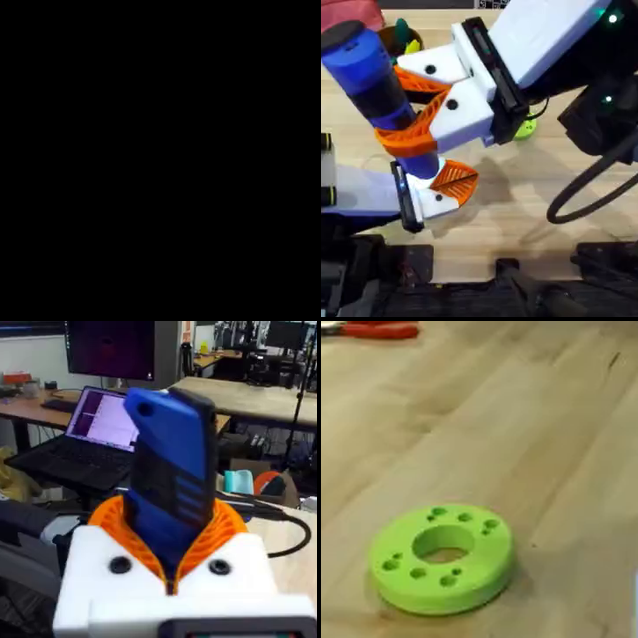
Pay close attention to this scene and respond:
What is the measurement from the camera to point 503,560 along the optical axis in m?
0.391

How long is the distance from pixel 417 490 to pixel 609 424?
0.184 meters

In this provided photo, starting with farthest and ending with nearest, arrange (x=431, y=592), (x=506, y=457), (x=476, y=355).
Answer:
(x=476, y=355), (x=506, y=457), (x=431, y=592)

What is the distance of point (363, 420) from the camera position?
590mm

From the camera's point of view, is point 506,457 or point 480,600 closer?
point 480,600

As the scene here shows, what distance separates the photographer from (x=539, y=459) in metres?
0.521

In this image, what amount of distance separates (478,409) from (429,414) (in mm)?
44

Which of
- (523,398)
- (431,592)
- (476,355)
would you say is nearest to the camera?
(431,592)

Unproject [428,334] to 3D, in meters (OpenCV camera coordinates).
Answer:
(-0.056, -0.167, 0.758)

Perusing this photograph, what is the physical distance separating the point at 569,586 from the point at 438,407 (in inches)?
10.41

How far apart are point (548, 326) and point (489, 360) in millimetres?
115

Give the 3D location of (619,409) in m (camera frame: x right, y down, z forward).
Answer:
(0.132, -0.067, 0.588)

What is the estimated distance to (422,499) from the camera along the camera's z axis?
19.10 inches

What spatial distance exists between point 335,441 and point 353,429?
22 millimetres

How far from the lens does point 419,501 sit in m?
0.485

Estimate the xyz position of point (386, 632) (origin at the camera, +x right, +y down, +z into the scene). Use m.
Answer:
(-0.052, 0.087, 0.379)

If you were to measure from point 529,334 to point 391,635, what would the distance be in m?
0.465

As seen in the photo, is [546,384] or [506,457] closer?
[506,457]

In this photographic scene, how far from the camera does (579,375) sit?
2.130 ft

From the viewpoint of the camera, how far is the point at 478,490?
49.1 centimetres

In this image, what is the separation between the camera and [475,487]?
49.4 centimetres

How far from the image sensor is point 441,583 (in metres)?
0.383

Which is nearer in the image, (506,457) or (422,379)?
(506,457)
